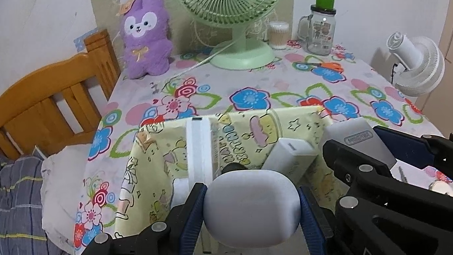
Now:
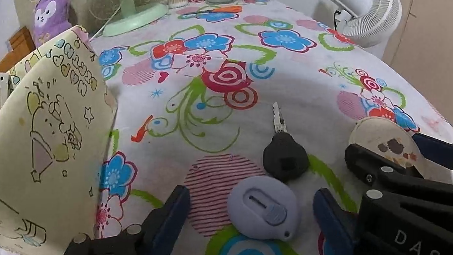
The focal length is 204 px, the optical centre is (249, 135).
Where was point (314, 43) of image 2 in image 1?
[403, 116]
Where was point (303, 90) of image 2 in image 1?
hidden
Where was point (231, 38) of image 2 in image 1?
[356, 107]
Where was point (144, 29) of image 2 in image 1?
[268, 74]
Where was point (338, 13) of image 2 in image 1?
[395, 66]
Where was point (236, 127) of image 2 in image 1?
hidden
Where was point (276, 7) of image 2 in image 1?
[365, 69]
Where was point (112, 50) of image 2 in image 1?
[250, 91]
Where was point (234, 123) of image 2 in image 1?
hidden
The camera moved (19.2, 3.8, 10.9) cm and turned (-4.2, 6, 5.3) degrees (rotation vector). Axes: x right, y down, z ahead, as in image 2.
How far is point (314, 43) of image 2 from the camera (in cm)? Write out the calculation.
Same point in image 1: (403, 116)
Lens distortion: too large to triangulate
Estimated depth ≈ 26.4 cm
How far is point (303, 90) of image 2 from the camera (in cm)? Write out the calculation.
Same point in image 1: hidden, so can't triangulate
Estimated depth ≈ 19.0 cm
